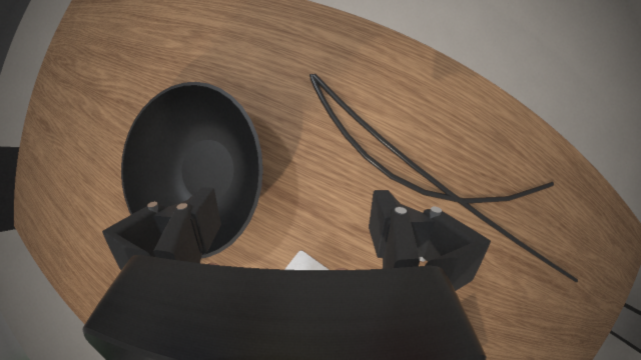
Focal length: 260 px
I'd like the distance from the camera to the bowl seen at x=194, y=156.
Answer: Somewhere near 24 cm.
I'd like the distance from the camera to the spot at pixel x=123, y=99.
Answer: Somewhere near 26 cm.
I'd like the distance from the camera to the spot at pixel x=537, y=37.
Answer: Somewhere near 79 cm.
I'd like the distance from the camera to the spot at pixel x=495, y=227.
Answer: Somewhere near 22 cm.
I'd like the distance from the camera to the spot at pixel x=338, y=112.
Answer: Somewhere near 23 cm.
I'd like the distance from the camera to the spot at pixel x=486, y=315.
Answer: Somewhere near 23 cm.
